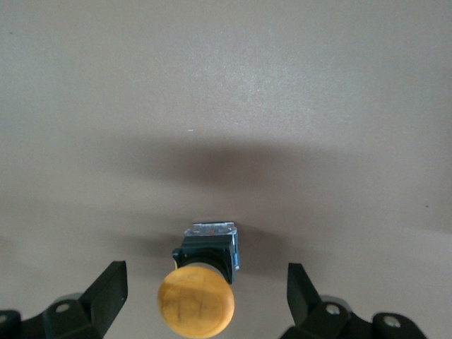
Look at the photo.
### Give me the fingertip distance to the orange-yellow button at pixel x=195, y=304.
1.4 in

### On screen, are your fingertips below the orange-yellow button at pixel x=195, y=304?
no

